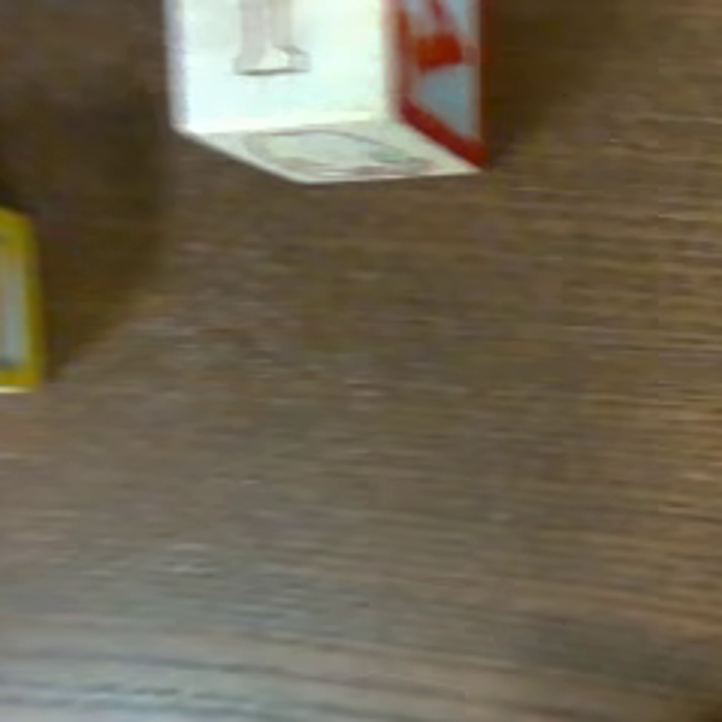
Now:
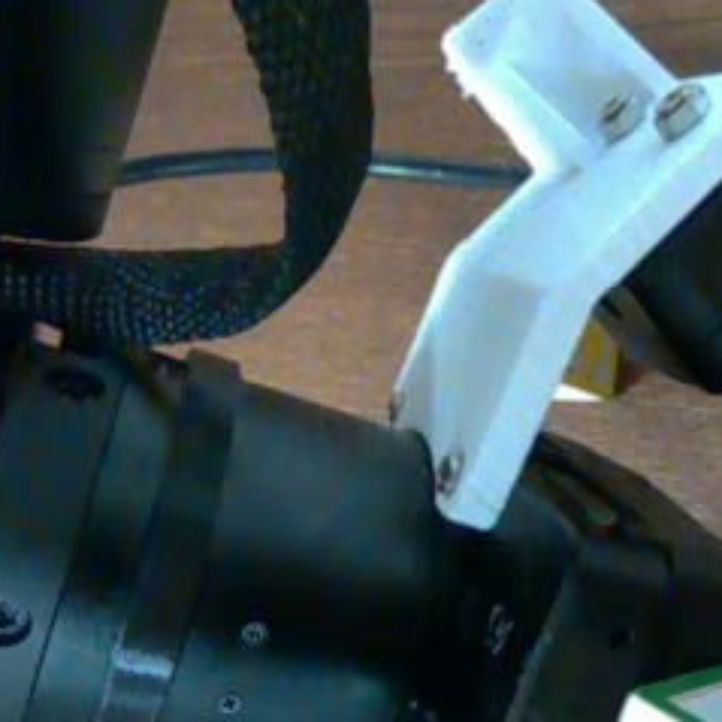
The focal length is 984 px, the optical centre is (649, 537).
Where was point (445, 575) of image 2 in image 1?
out of view
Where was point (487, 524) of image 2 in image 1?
out of view
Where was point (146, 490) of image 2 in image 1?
out of view
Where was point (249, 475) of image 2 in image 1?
out of view
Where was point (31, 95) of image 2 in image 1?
moved
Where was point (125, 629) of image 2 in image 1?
out of view
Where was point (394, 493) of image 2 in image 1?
out of view
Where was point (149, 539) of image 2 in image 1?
out of view
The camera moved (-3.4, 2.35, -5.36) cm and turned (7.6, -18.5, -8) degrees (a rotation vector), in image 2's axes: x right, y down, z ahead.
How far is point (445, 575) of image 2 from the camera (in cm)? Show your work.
Same point in image 1: out of view, so can't triangulate
Depth ≈ 13.3 cm
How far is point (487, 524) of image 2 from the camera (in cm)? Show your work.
Same point in image 1: out of view, so can't triangulate
Depth ≈ 13.2 cm
